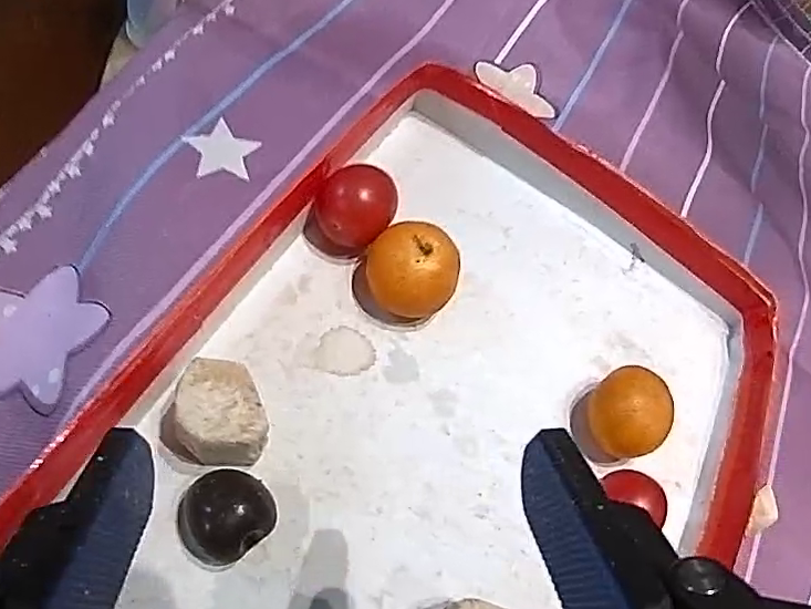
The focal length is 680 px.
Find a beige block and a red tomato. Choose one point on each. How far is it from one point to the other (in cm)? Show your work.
Beige block: pixel (218, 410), depth: about 18.6 cm
Red tomato: pixel (356, 206), depth: about 24.0 cm
Gap across the image: about 7.3 cm
Depth gap = 24.0 - 18.6 = 5.4 cm
Total distance = sqrt(gap across the image^2 + depth gap^2) = sqrt(7.3^2 + 5.4^2) = 9.1 cm
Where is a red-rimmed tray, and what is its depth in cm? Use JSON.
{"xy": [752, 291], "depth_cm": 26.6}
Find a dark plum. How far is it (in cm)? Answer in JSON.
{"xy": [227, 515], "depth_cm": 17.7}
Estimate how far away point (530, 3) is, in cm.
35.4
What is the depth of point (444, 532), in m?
0.208
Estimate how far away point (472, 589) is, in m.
0.199
